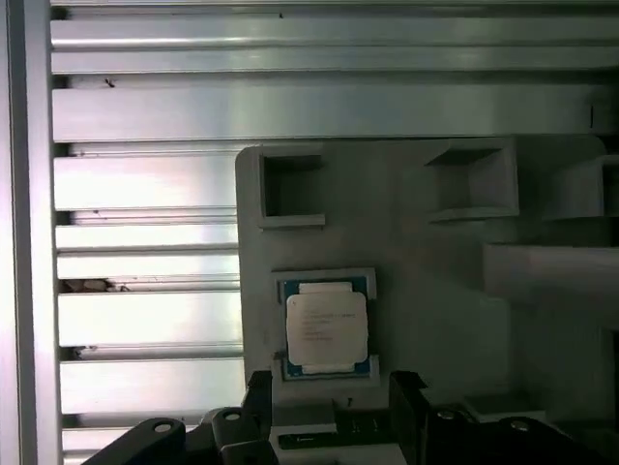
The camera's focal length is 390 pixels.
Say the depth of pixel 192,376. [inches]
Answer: Around 8.9 inches
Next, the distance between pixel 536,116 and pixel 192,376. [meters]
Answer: Around 0.256 meters
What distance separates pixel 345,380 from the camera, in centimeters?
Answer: Around 20.9 centimeters
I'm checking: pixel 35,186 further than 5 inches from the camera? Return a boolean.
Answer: True
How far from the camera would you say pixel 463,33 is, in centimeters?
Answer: Around 22.7 centimeters
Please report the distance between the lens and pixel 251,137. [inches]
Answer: Around 8.8 inches
